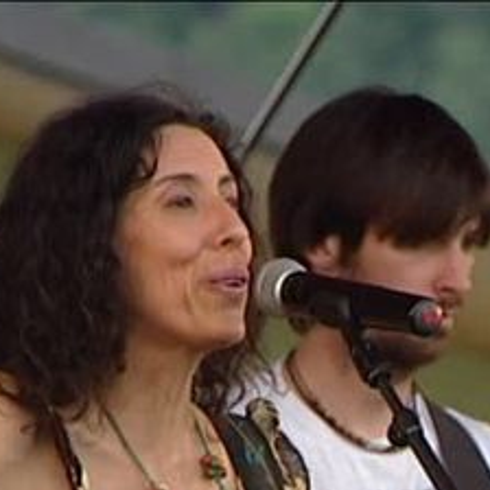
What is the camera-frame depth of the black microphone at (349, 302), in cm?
699.2
